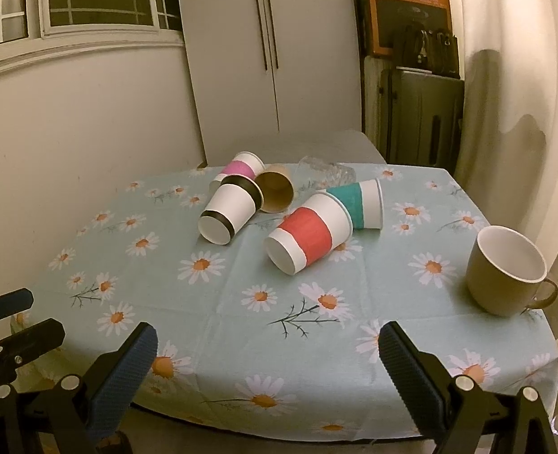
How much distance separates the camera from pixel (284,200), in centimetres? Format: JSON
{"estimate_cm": 43.5}
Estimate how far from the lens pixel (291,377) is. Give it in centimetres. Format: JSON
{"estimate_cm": 21.1}
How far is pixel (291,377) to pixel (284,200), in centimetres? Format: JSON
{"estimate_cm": 28.1}
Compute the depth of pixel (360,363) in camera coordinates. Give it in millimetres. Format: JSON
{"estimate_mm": 216}
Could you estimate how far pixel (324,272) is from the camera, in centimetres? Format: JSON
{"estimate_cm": 31.9}
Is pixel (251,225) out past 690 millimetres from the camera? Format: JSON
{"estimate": false}
